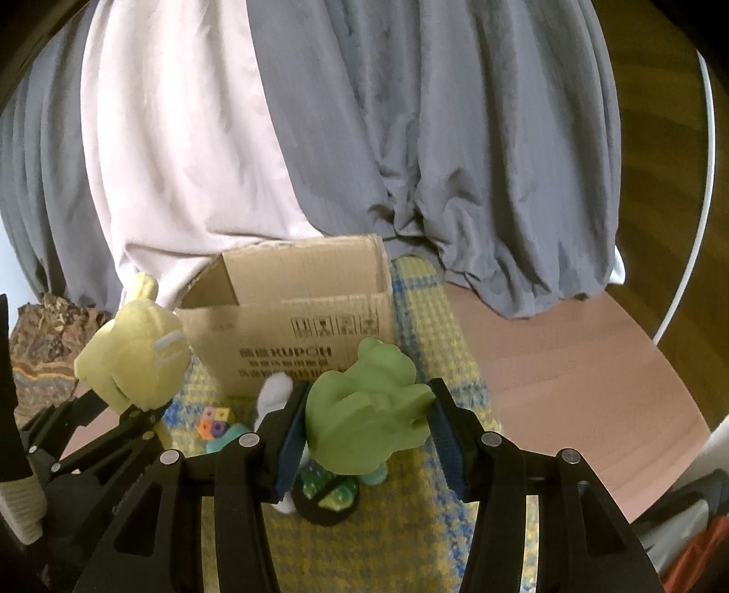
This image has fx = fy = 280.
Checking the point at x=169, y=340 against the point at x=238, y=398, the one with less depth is the point at x=169, y=340.
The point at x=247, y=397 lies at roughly 13.5 in from the camera.
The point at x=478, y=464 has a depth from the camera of 2.6 in.
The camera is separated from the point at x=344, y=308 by 9.8 in.
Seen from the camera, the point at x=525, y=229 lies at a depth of 15.5 in.
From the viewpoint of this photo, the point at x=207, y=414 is 11.8 in away.
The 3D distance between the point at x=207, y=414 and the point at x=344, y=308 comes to 9.2 in.
